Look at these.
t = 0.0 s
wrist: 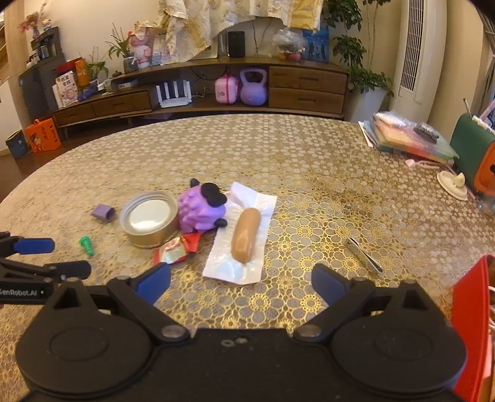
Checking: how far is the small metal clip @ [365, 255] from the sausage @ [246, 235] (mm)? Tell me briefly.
Estimated: 132 mm.
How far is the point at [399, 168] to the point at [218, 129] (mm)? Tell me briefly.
Looks like 377 mm.
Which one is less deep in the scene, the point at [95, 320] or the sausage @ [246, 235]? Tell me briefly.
That would be the point at [95, 320].
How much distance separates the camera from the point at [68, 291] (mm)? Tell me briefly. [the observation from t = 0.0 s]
Approximately 67 mm.
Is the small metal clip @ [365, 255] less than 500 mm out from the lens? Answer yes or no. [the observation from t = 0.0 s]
Yes.
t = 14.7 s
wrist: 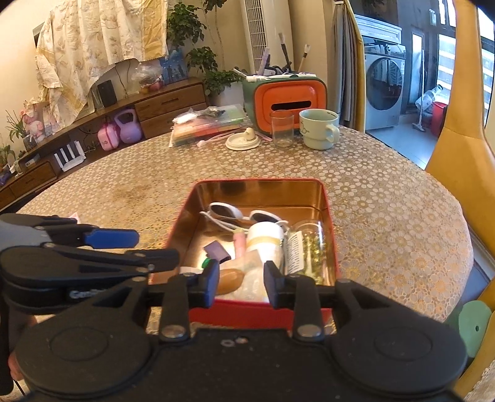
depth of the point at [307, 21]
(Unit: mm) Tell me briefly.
Somewhere near 1179 mm.
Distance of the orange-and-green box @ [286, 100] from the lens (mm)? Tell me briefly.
486 mm or so.
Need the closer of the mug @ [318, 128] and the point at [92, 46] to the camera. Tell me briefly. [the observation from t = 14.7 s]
Closer: the mug @ [318, 128]
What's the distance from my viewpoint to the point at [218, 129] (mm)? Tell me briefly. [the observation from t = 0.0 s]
Approximately 466 mm.
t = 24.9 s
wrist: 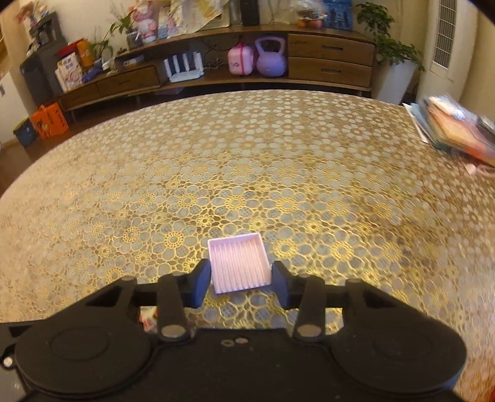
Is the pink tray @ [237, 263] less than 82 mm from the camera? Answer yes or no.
No.
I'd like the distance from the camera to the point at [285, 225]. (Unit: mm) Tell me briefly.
Its depth is about 201 mm.
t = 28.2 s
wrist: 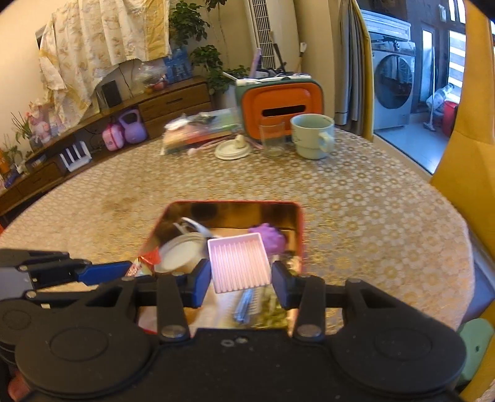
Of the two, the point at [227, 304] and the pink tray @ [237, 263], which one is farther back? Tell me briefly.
My answer is the point at [227, 304].
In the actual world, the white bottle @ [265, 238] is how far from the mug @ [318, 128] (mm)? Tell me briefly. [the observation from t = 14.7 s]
The distance is about 306 mm.
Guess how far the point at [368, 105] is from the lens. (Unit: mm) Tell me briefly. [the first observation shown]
1290 mm or so.
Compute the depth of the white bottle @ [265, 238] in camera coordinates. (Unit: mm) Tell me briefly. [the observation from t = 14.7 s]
The depth is 250 mm.
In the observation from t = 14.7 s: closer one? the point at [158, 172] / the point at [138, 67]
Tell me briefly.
I'd say the point at [158, 172].
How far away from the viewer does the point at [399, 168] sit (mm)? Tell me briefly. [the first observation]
365 mm from the camera.
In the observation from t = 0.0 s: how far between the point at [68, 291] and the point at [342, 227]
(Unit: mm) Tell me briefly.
Straight line: 277 mm.
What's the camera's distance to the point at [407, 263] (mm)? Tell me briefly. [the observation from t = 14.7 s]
It's roughly 246 mm from the lens.
